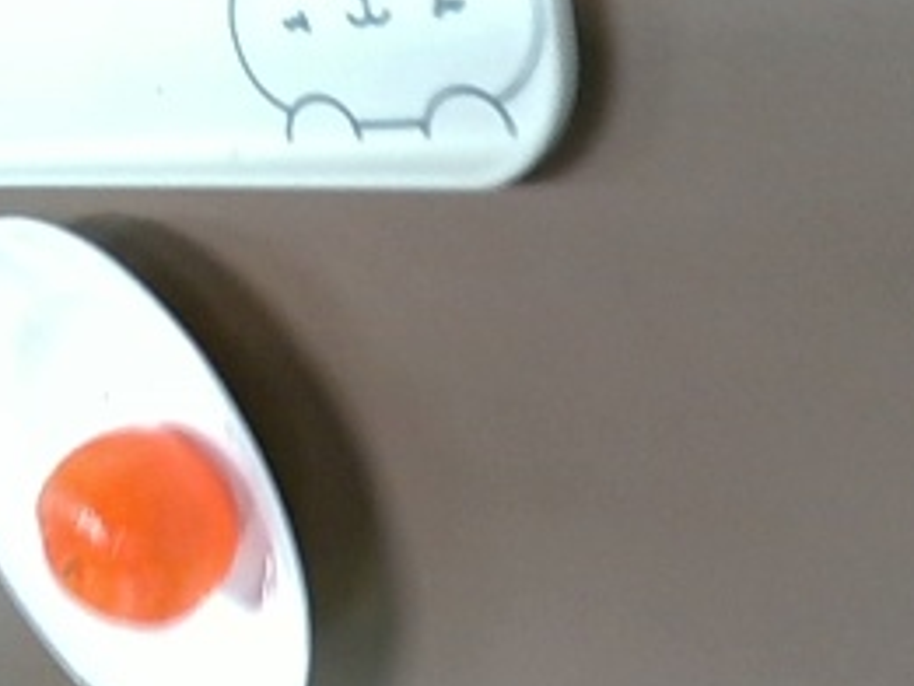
Input: To get the plate at (x=50, y=351) out of the picture by the shortest sideways route, do I slide it left or right?
Options: left | right
Output: left
Input: To reach the plate at (x=50, y=351) from the image centre, should the gripper move away from or towards the image's left edge?
Options: towards | away from
Output: towards
